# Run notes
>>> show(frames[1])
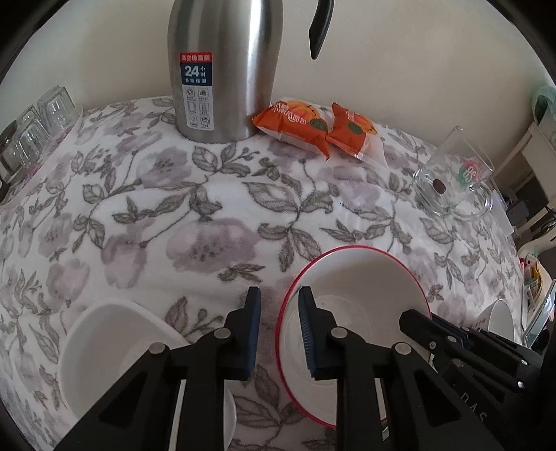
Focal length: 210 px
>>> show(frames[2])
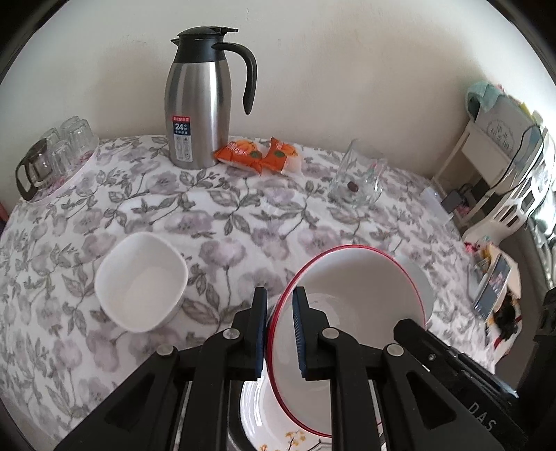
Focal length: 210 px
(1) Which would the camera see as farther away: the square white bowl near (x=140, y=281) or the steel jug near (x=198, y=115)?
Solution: The steel jug
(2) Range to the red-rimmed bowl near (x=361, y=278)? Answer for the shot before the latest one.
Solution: 14.8 cm
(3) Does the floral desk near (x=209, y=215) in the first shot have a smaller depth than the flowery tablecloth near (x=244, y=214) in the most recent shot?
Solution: Yes
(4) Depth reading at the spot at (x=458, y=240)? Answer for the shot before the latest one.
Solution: 22.7 cm
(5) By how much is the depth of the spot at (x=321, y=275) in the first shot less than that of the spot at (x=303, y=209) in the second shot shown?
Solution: 23.0 cm
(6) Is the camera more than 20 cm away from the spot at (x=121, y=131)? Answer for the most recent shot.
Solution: Yes
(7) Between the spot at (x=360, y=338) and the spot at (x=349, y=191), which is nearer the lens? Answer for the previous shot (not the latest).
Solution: The spot at (x=360, y=338)
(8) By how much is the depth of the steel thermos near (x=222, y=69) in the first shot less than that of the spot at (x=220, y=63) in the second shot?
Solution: 10.2 cm
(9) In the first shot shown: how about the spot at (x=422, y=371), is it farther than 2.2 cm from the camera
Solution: Yes
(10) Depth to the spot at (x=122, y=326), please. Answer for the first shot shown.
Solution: 10.5 cm
